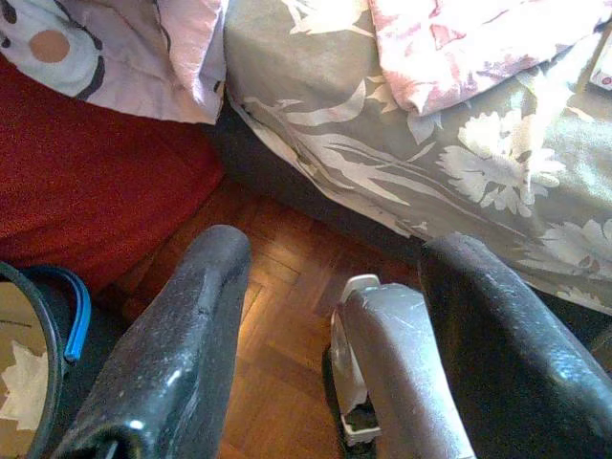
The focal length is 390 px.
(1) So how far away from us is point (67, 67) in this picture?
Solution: 35.0 centimeters
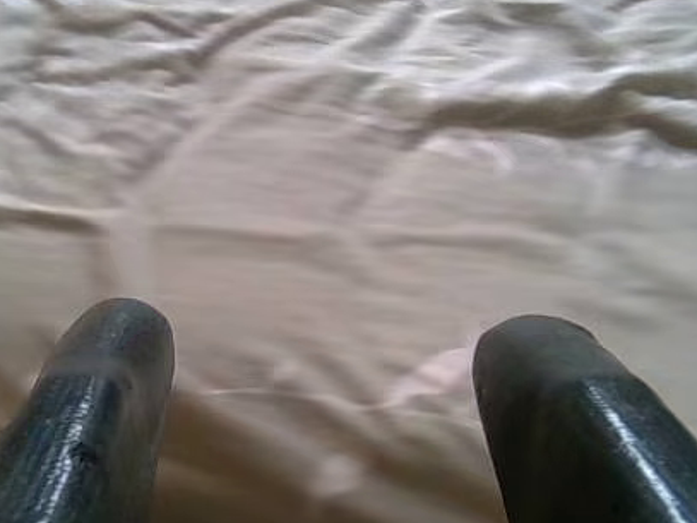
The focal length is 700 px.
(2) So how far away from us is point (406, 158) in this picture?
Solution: 46.7 centimeters
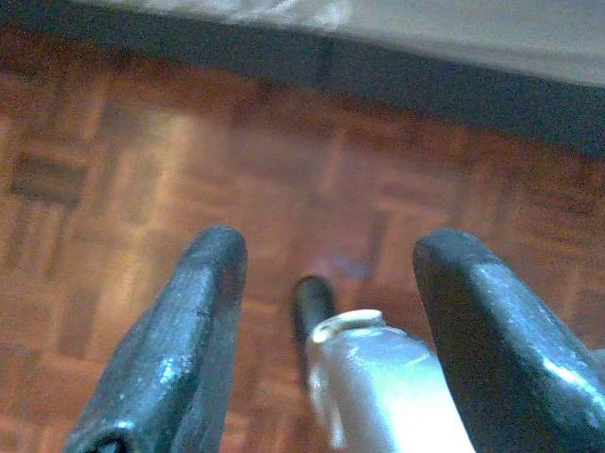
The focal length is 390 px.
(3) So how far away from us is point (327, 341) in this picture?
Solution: 32.0 centimeters
